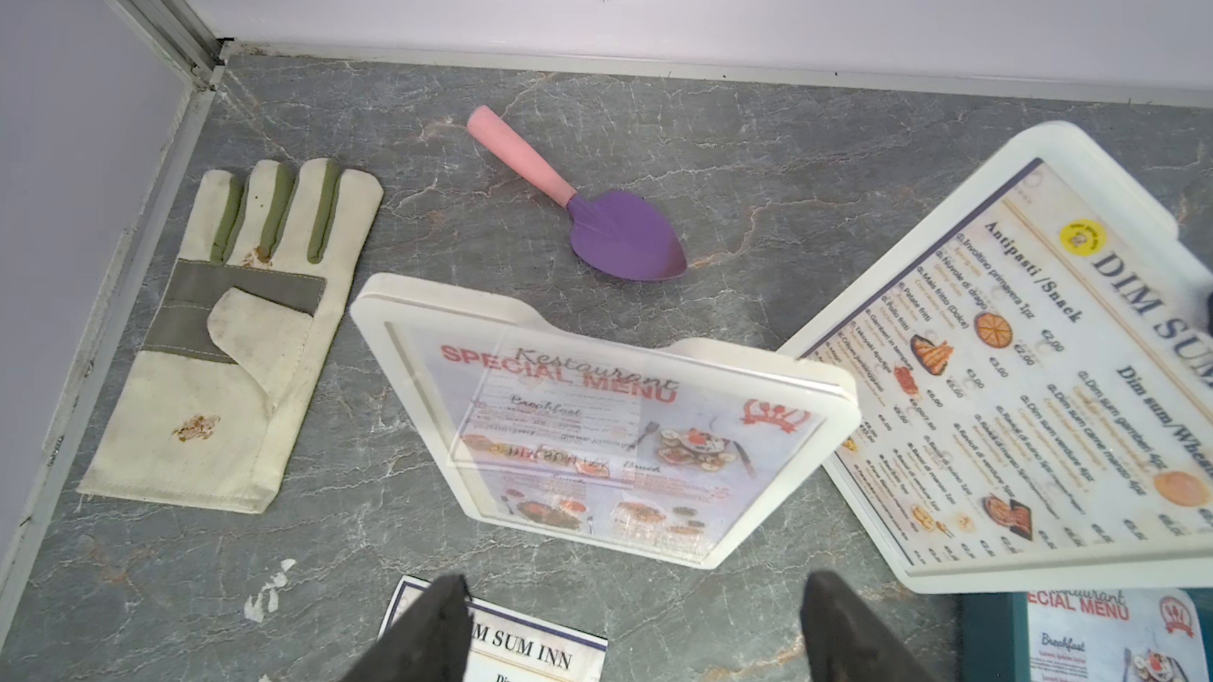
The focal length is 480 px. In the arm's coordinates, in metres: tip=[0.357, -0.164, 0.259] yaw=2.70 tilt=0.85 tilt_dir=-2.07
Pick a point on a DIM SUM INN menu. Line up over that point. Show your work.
DIM SUM INN menu: at (1090, 385)
Going straight down, the gripper lands at: (604, 557)
Error right in the picture: about 0.195 m
Error up in the picture: about 0.063 m
Picture right, in the arm's axes = (cos(yaw), sin(yaw)) = (cos(2.70), sin(2.70)) = (-0.904, 0.427)
Picture up, in the arm's axes = (-sin(yaw), cos(yaw)) = (-0.427, -0.904)
Move = error right * picture right + error up * picture up = 0.195 * (-0.904, 0.427) + 0.063 * (-0.427, -0.904) = (-0.203, 0.026) m
Goal = tip + move = (0.357, -0.164) + (-0.203, 0.026) = (0.154, -0.138) m
Distance to move = sqrt((-0.203)^2 + 0.026^2) = 0.205 m
Lined up to begin with (within 0.02 m)? 0.205 >= 0.02, so no
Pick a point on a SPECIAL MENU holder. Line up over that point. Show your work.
SPECIAL MENU holder: at (772, 365)
Going straight down, the gripper lands at: (604, 557)
Error right in the picture: about 0.049 m
Error up in the picture: about 0.058 m
Picture right, in the arm's axes = (cos(yaw), sin(yaw)) = (cos(2.70), sin(2.70)) = (-0.904, 0.427)
Picture up, in the arm's axes = (-sin(yaw), cos(yaw)) = (-0.427, -0.904)
Move = error right * picture right + error up * picture up = 0.049 * (-0.904, 0.427) + 0.058 * (-0.427, -0.904) = (-0.069, -0.032) m
Goal = tip + move = (0.357, -0.164) + (-0.069, -0.032) = (0.288, -0.196) m
Distance to move = sqrt((-0.069)^2 + (-0.032)^2) = 0.076 m
Lined up to begin with (within 0.02 m)? 0.076 >= 0.02, so no
